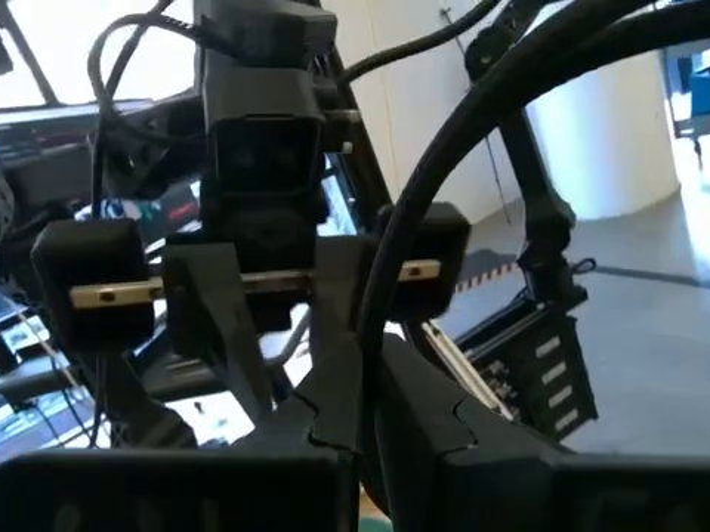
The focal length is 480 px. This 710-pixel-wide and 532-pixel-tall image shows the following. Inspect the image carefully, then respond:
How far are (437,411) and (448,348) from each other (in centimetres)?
57.7

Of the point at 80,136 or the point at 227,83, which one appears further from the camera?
the point at 80,136

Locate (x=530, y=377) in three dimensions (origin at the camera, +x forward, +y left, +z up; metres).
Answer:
(0.724, -0.257, -0.165)

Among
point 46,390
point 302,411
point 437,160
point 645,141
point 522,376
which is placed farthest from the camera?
point 645,141

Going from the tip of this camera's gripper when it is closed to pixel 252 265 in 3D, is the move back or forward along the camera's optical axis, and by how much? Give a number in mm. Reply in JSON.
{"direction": "forward", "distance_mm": 117}

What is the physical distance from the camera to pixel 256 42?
238mm

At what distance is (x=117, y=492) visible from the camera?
0.112 feet

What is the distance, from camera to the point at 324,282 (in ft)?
0.731

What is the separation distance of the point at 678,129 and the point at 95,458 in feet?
13.260

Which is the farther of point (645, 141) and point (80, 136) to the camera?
point (645, 141)

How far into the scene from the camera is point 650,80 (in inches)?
119.95

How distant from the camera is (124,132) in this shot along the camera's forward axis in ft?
0.988

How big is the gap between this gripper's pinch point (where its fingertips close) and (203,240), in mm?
136

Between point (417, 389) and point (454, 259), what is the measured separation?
0.181m

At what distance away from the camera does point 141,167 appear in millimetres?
305

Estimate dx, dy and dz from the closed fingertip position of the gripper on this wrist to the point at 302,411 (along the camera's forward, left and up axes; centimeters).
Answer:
(-4.2, 0.9, -0.1)

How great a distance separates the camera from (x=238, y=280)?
0.202 meters

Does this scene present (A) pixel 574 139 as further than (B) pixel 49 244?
Yes

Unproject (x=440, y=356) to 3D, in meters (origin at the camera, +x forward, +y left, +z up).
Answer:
(0.630, -0.109, -0.118)

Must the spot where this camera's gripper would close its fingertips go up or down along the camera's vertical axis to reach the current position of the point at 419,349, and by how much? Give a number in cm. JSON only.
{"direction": "down", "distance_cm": 9.2}

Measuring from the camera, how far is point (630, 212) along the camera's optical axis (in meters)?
3.271

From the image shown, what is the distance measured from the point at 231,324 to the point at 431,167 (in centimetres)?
13.4

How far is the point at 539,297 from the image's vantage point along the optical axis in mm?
764

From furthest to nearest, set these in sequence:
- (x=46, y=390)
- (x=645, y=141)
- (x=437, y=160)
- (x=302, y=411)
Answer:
(x=645, y=141) > (x=46, y=390) > (x=437, y=160) > (x=302, y=411)

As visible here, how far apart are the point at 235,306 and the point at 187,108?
0.145 m

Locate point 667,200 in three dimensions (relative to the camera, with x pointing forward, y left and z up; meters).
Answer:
(3.399, -2.112, 0.446)

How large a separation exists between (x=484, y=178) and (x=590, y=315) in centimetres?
190.0
